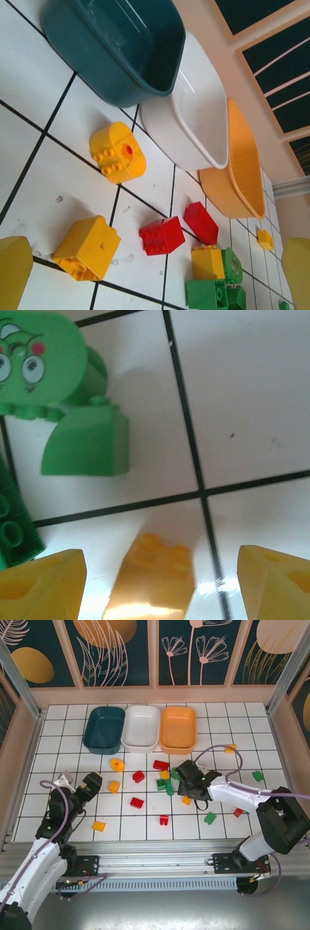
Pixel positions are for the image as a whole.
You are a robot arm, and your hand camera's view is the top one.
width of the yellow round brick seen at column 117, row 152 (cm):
4.9
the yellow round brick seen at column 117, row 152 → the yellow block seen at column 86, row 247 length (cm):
9.6
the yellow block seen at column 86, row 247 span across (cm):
4.4
